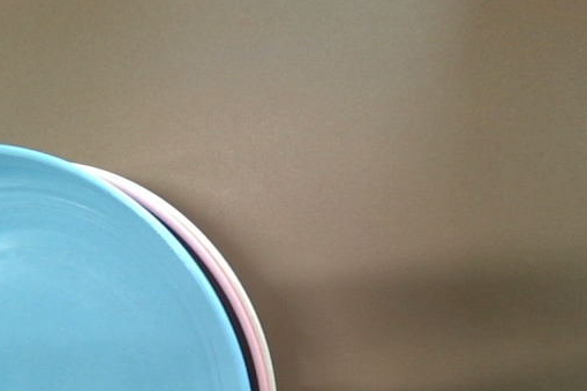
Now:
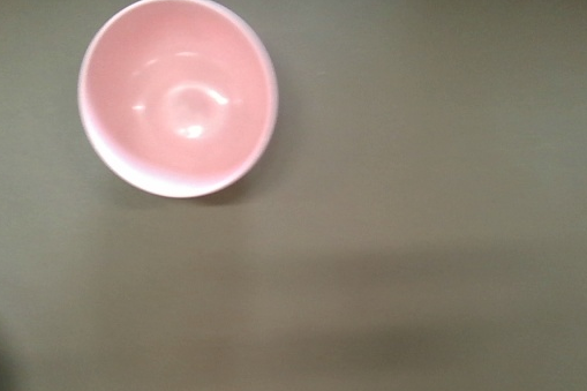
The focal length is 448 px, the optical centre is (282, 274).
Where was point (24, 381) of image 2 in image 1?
[321, 380]
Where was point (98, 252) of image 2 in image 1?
[457, 88]
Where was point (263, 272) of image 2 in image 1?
out of view
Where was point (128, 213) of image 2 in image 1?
out of view
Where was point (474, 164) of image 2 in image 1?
out of view
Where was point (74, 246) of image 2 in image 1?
[406, 85]
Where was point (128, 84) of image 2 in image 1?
out of view
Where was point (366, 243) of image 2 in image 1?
out of view
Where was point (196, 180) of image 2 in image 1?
out of view
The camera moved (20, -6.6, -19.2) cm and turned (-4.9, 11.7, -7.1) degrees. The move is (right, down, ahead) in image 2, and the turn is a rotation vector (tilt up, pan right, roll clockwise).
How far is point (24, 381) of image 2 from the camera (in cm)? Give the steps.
In image 1: (321, 380)
Lens distortion: small
Without the rotation = (321, 380) rotated by (4.9, -11.7, 7.1) degrees = (219, 339)
Shift in x = 219 − 24 = 195 px
Pixels from centre = 219 − 282 = -63 px
Depth = (focal length × move right − pixels from centre × move ahead) / shift = (448 × 20 − (-63) × (-19.2)) / 195 = (8960 − 1209.6) / 195 = 7750.4 / 195 = 39.7 cm
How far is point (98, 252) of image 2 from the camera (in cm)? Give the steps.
In image 1: (457, 88)
Lens distortion: small
Without the rotation = (457, 88) rotated by (4.9, -11.7, 7.1) degrees = (386, 72)
Shift in x = 386 − 98 = 288 px
Pixels from centre = 386 − 282 = 104 px
Depth = (focal length × move right − pixels from centre × move ahead) / shift = (448 × 20 − 104 × (-19.2)) / 288 = (8960 − (-1996.8)) / 288 = 10956.8 / 288 = 38.0 cm
